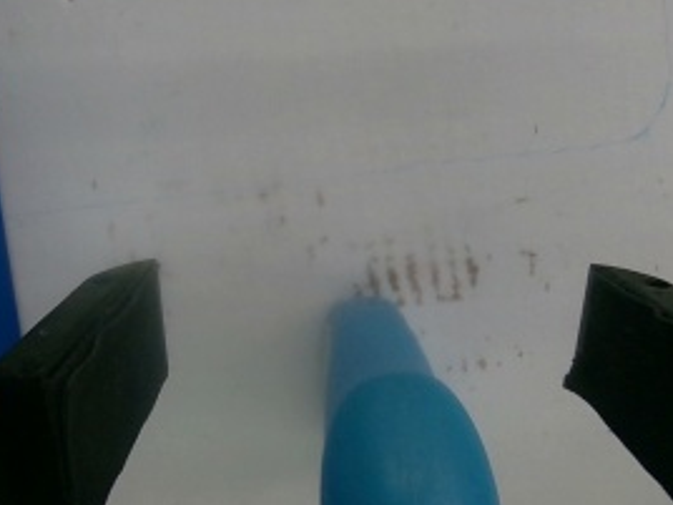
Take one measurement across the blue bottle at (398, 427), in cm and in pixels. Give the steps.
Real size ≈ 4.4 cm
Edges: (327, 427), (473, 427)
Size in the image = 473 − 327 = 146 px
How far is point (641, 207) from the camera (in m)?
0.306
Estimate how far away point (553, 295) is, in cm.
31.1
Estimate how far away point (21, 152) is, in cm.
30.2
